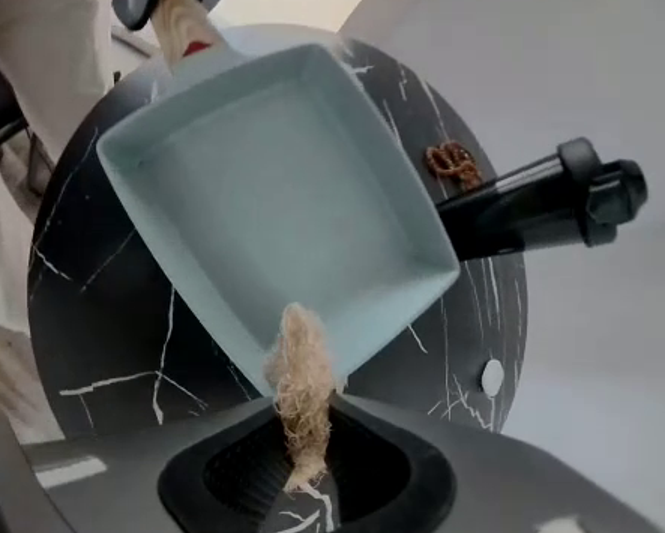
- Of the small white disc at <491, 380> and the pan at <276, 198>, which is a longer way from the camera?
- The small white disc.
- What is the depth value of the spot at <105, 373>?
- ~9.2 cm.
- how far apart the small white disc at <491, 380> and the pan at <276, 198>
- ~38.7 cm.
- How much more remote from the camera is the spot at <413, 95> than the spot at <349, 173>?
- ~16.4 cm.
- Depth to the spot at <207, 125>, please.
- ~12.8 cm.
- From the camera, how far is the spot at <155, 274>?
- ~12.1 cm.
